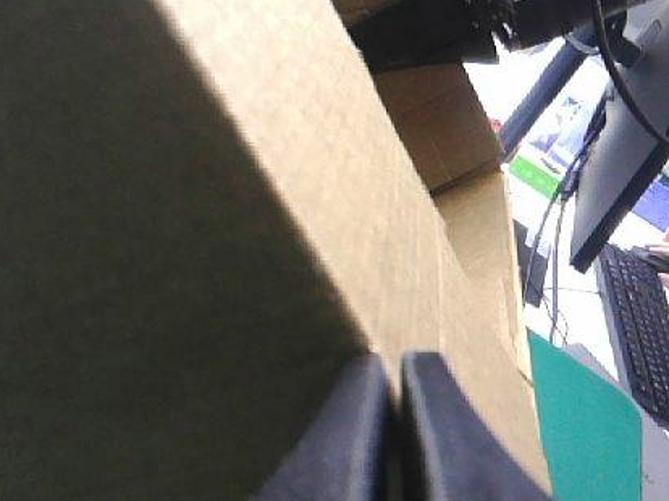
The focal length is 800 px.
farther item, the surface at x=194, y=445 vs the surface at x=319, y=422:
the surface at x=194, y=445
farther item, the surface at x=0, y=311 vs the surface at x=471, y=490:
the surface at x=0, y=311
farther item, the surface at x=420, y=432 vs the surface at x=31, y=425:
the surface at x=31, y=425
the surface at x=349, y=377 distance from lens:
10.8 cm
